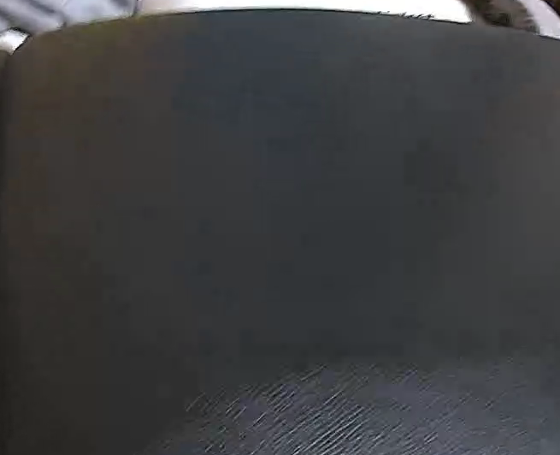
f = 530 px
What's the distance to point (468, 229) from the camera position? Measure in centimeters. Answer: The camera is 26.9 centimeters from point (468, 229).
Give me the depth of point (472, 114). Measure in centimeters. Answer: It's 35.7 centimeters away.
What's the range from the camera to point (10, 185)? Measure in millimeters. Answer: The depth is 257 millimeters.
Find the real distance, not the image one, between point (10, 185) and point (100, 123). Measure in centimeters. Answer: approx 6.7 centimeters
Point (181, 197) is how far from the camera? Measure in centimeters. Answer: Around 25.9 centimeters.
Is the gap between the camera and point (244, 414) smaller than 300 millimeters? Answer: yes
